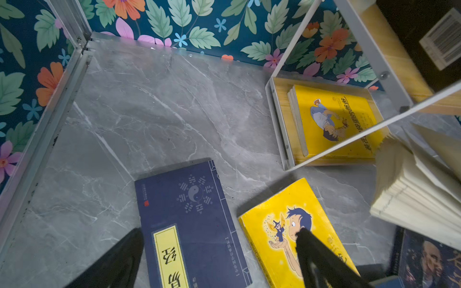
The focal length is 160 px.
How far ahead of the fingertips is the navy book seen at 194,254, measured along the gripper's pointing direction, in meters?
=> 0.078 m
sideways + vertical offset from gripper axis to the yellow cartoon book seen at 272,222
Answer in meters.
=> 0.089 m right, then 0.139 m down
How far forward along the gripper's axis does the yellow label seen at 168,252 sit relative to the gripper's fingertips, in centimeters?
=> 7.4 cm
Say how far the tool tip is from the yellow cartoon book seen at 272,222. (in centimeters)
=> 20.6 cm
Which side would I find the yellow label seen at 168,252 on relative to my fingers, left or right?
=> left
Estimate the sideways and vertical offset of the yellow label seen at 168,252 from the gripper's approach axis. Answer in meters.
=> 0.069 m left, then 0.132 m down
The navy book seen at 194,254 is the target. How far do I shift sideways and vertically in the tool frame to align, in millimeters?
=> 35 mm left, then 142 mm down
